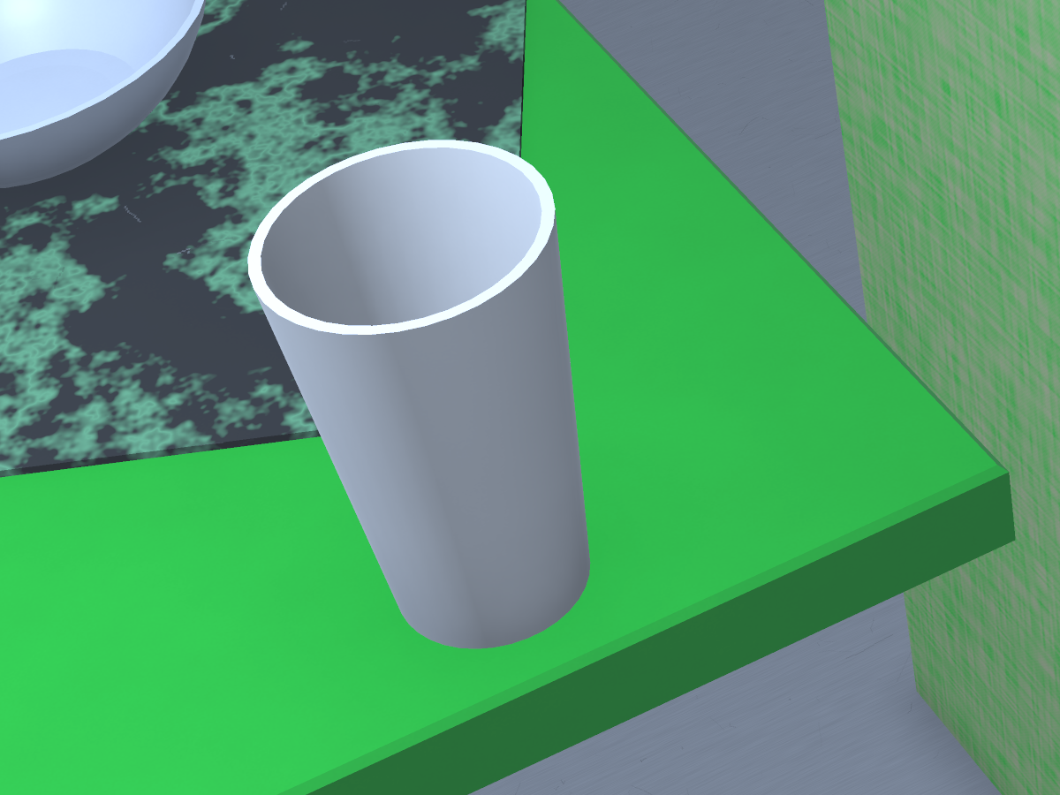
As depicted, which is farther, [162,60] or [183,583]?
[162,60]

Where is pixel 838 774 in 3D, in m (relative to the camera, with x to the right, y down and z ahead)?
(0.194, 0.236, 1.710)

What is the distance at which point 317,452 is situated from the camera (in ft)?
2.389

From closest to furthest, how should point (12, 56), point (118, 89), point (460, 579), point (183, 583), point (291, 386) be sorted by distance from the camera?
point (460, 579) → point (183, 583) → point (291, 386) → point (118, 89) → point (12, 56)

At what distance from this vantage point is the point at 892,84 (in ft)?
4.506

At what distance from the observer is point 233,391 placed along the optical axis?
751mm

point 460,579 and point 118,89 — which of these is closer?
point 460,579

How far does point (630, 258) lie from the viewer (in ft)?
2.517

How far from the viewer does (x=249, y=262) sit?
2.008ft

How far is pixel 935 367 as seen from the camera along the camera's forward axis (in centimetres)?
148.1

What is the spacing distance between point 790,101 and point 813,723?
0.695 metres

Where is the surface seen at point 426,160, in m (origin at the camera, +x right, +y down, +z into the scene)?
(-0.024, -0.055, 0.636)

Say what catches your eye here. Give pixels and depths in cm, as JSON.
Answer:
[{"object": "cup", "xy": [442, 388], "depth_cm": 59.7}]

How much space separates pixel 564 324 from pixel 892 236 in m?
0.860

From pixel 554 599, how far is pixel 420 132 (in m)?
0.218

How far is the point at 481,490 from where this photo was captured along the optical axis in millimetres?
622

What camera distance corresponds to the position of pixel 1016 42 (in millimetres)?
1218

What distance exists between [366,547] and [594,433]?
68 mm
